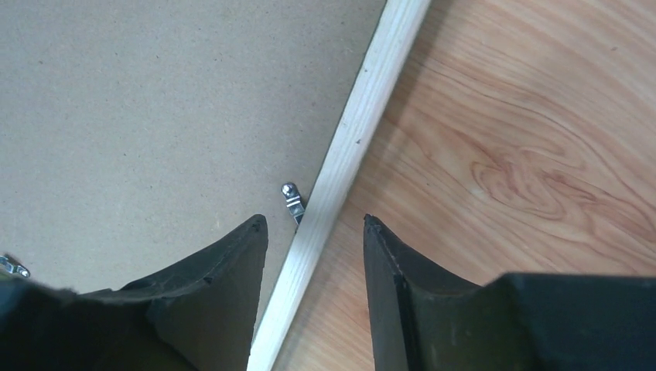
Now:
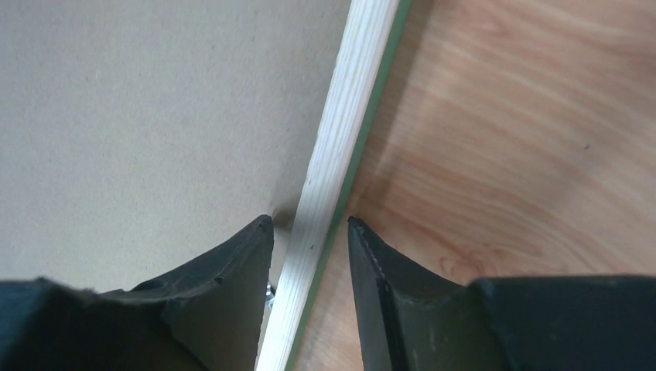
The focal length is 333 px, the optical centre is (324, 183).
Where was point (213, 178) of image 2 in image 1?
[247, 81]
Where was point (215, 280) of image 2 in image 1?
on the gripper
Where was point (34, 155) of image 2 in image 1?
[18, 58]
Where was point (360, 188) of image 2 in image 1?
[401, 93]
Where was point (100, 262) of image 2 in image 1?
[90, 187]
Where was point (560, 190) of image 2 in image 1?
[586, 90]
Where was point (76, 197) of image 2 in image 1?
[70, 109]
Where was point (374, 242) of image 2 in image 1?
on the gripper
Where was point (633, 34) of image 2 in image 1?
out of view
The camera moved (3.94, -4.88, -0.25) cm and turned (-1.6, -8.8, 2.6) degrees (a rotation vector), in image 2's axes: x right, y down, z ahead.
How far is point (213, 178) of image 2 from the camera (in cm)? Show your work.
In image 1: (247, 81)
Lens distortion: small
With the camera's turn undone = (247, 81) rotated by (1.6, 8.8, -2.6) degrees = (294, 76)
Shift in y = 76 − 178 = -102 px
Pixels from centre = 76 − 183 = -107 px
Depth = (focal length × move down − pixels from centre × move ahead) / shift = (333 × (-4.88) − (-107) × (-0.25)) / (-102) = (-1625.04 − 26.75) / (-102) = -1651.79 / (-102) = 16.2 cm
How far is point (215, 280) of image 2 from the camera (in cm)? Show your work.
In image 1: it moves with the camera, so can't triangulate
Estimated depth ≈ 7.7 cm
